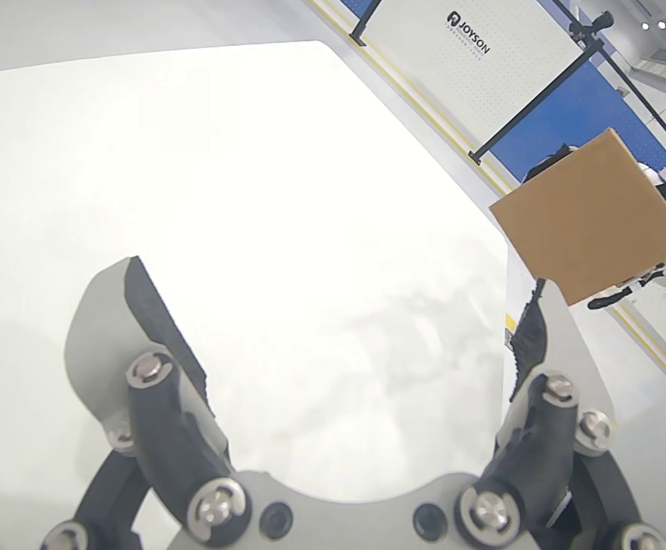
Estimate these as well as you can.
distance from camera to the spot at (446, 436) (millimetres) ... 366
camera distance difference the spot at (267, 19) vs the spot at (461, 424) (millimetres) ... 1780
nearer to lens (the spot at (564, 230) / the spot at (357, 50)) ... spot at (564, 230)
